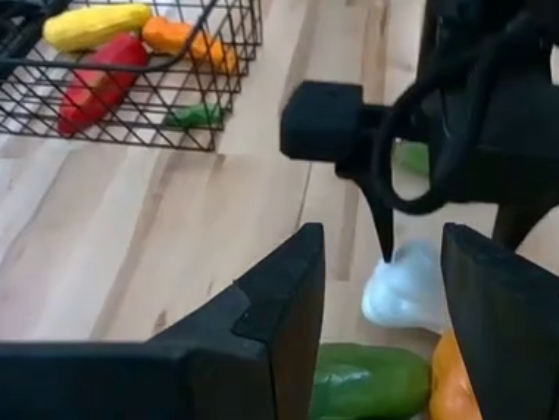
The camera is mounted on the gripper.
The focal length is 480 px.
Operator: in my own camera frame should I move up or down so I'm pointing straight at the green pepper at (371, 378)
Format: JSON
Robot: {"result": "down"}
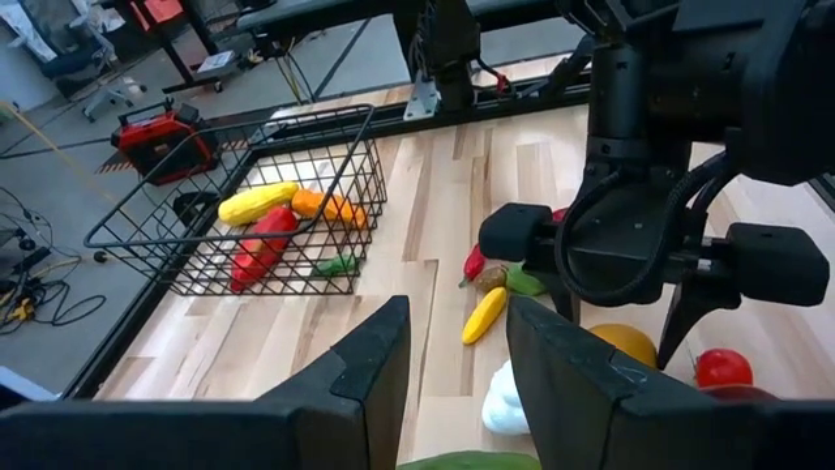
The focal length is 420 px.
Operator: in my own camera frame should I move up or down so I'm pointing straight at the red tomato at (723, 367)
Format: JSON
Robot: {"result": "down"}
